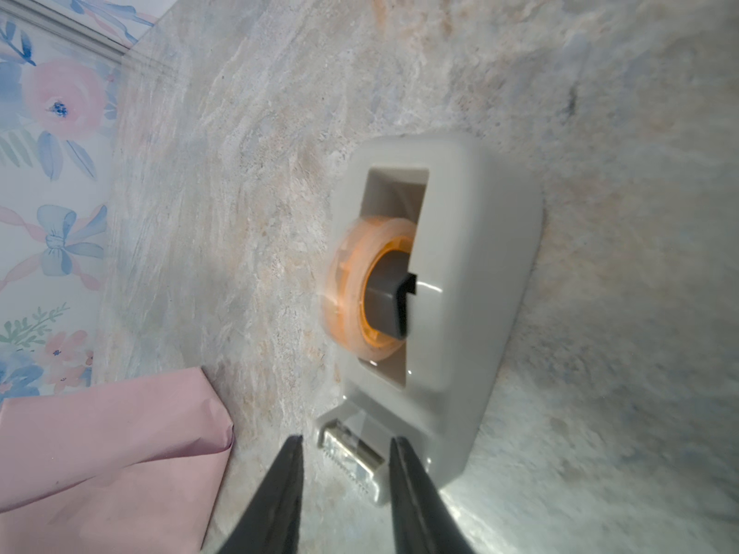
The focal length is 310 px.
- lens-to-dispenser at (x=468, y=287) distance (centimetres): 8.8
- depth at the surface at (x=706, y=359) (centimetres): 9.0
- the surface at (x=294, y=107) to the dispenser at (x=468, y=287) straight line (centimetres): 18.6
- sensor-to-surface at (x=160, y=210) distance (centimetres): 38.8
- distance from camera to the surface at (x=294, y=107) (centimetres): 21.2
